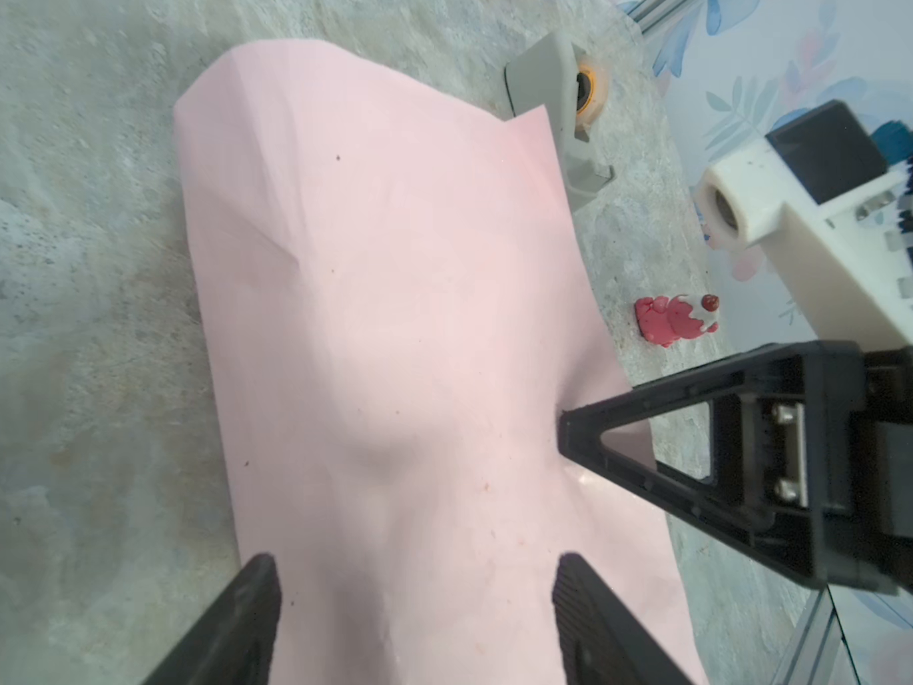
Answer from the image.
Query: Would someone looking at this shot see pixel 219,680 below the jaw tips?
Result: Yes.
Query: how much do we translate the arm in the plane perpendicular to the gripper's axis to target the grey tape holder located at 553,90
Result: That's 10 cm right and 8 cm up.
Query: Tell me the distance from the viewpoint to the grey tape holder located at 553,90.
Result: Approximately 33 cm.
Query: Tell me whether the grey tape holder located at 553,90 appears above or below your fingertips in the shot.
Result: In the shot, the grey tape holder located at 553,90 is above the fingertips.
